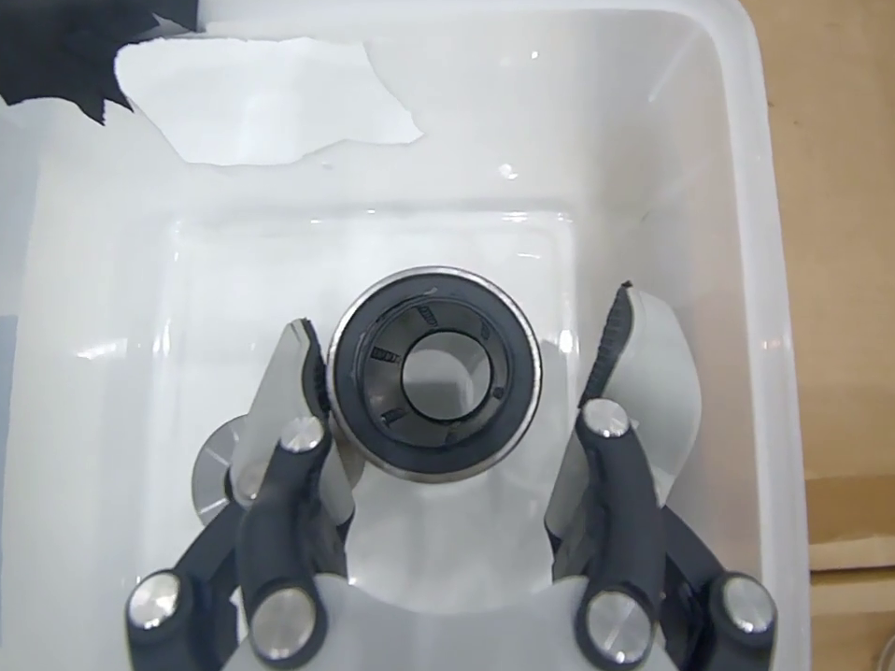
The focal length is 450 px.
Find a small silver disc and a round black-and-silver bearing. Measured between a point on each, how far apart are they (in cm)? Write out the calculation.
Small silver disc: pixel (211, 478), depth ≈ 12.4 cm
Round black-and-silver bearing: pixel (384, 404), depth ≈ 10.6 cm
Difference across the image ≈ 5.8 cm
Depth difference = 12.4 - 10.6 = 1.8 cm
Total distance = sqrt(difference across the image^2 + depth difference^2) = sqrt(5.8^2 + 1.8^2) = 6.1 cm
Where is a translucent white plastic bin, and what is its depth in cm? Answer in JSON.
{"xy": [758, 236], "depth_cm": 8.3}
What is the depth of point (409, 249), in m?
0.184
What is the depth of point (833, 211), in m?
0.180
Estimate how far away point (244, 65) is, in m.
0.105
